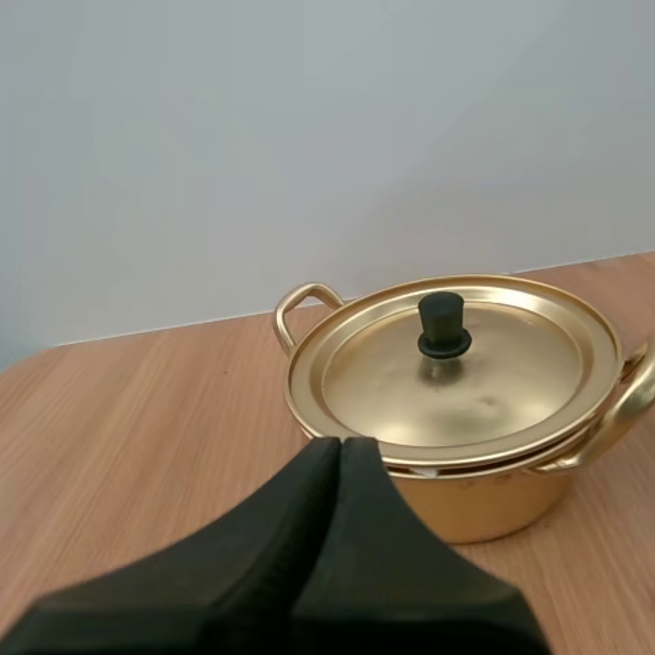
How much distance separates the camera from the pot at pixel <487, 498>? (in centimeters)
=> 21.9cm
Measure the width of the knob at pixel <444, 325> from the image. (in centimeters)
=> 1.9cm
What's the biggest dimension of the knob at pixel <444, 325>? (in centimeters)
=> 3.2cm
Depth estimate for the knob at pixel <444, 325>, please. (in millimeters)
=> 247mm
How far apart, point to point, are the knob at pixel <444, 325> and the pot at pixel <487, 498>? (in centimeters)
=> 7.9cm
